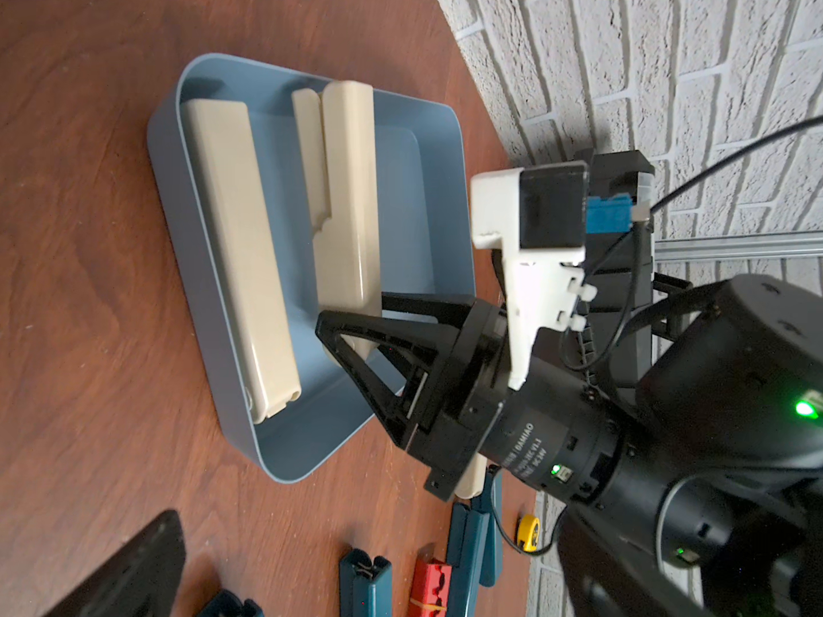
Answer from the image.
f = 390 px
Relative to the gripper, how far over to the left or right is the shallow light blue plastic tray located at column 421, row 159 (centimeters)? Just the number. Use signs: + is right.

4.2

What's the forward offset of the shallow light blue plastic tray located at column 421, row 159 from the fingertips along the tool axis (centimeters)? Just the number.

32.7

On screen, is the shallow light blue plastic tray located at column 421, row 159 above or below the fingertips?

above

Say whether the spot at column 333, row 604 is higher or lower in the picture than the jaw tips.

lower

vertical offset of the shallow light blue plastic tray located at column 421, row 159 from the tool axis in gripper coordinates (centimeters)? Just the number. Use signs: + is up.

3.2

